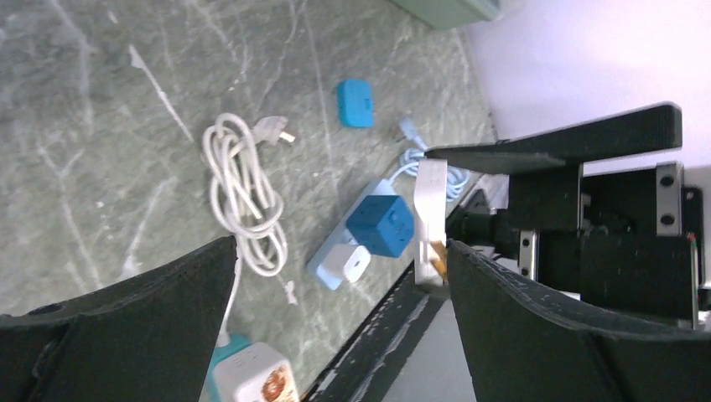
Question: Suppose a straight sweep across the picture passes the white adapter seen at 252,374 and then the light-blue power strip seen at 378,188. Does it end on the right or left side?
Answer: right

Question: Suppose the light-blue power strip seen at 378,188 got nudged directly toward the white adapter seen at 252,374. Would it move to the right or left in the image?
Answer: left

